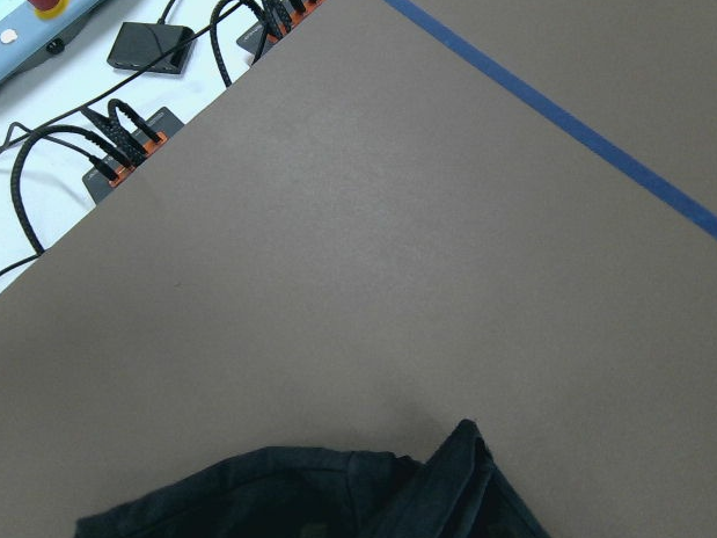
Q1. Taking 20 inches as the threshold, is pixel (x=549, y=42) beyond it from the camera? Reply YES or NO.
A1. NO.

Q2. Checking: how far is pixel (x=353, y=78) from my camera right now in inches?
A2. 12.5 inches.

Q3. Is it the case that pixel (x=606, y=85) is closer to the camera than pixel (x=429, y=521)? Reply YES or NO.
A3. NO.

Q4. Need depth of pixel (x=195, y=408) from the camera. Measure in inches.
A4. 10.8 inches.

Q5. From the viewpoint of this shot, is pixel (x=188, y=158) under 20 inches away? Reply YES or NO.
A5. YES.

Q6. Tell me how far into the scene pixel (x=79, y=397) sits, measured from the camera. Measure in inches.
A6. 11.5 inches.

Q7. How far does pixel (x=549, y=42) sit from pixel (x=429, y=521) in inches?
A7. 10.1 inches.

